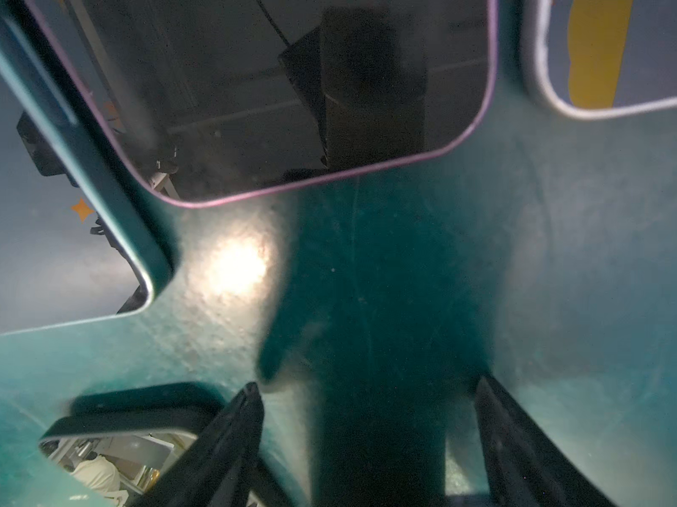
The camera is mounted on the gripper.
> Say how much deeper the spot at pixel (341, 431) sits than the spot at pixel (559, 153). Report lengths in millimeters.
61 mm.
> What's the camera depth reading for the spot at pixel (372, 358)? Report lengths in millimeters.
92 mm.
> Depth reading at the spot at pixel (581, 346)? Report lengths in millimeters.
80 mm.
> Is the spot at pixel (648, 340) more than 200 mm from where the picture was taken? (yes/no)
No.
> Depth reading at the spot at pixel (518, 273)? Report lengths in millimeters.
70 mm.
